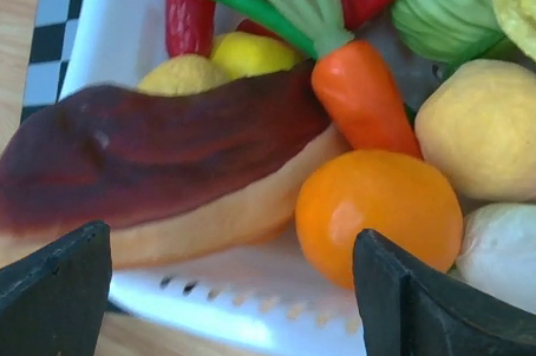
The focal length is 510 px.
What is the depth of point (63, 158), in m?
0.200
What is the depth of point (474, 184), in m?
0.260
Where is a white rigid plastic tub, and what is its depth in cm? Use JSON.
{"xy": [243, 296], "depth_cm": 20.9}
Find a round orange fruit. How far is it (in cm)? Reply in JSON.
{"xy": [376, 190], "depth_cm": 23.1}
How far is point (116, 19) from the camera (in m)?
0.283
